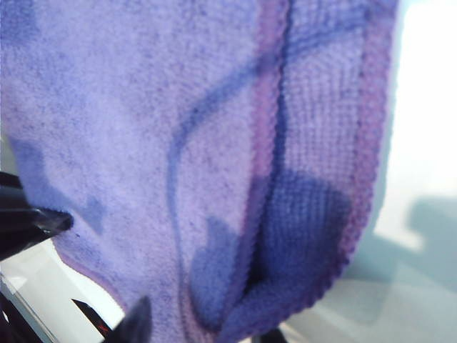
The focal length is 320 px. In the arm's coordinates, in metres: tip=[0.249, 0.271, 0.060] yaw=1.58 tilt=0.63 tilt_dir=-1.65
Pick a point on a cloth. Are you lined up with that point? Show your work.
Cloth: pixel (215, 158)
Spot straight below the gripper: (221, 278)
Gap right in the picture ≈ -0.006 m
Gap up in the picture ≈ 0.038 m
Picture right, in the arm's axes = (cos(yaw), sin(yaw)) = (cos(1.58), sin(1.58)) = (-0.009, 1.000)
Picture up, in the arm's axes = (-sin(yaw), cos(yaw)) = (-1.000, -0.009)
Move = gap right * picture right + gap up * picture up = -0.006 * (-0.009, 1.000) + 0.038 * (-1.000, -0.009) = (-0.038, -0.006) m
Target = tip + move = (0.249, 0.271) + (-0.038, -0.006) = (0.211, 0.265) m
Length of the move = sqrt((-0.038)^2 + (-0.006)^2) = 0.038 m
Lined up (within 0.02 m)? 0.038 >= 0.02, so no
